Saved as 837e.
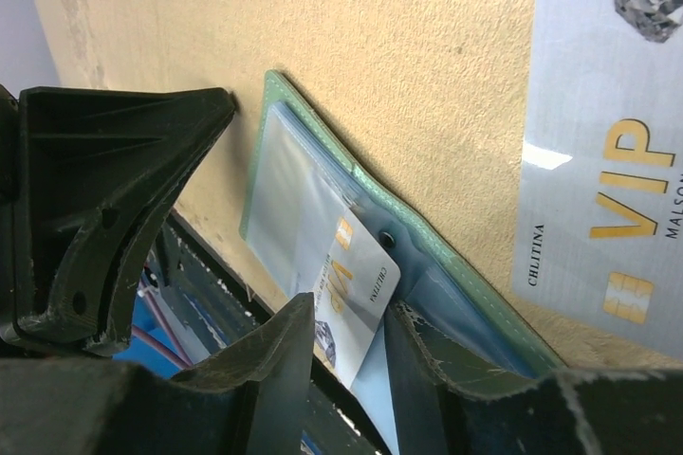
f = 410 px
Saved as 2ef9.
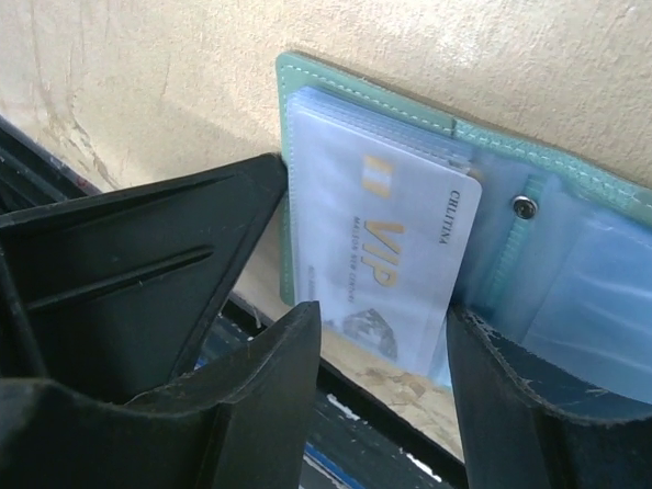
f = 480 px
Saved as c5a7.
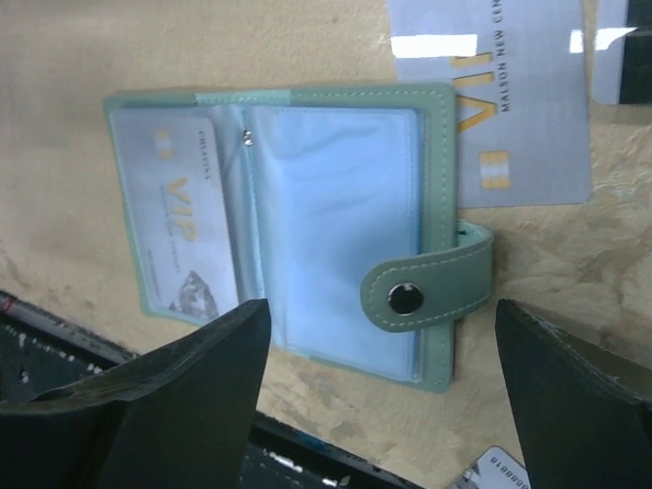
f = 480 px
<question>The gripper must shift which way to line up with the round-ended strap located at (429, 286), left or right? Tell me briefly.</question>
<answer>Right for the round-ended strap located at (429, 286).</answer>
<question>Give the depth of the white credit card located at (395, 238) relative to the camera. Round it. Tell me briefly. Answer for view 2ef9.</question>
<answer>It's about 0.14 metres away.</answer>
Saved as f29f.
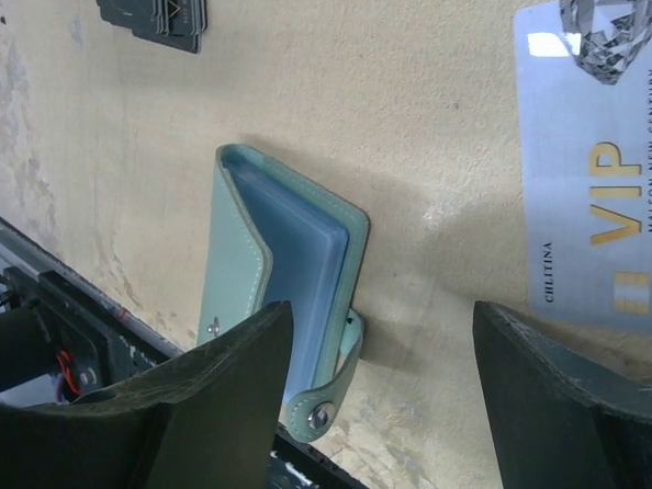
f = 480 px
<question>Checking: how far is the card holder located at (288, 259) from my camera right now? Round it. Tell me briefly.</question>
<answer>0.18 metres.</answer>
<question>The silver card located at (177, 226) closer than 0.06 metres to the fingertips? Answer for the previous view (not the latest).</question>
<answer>No.</answer>
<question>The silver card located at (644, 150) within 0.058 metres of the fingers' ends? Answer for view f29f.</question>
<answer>No.</answer>
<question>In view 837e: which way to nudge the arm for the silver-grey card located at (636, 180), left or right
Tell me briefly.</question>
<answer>Right, I think.</answer>
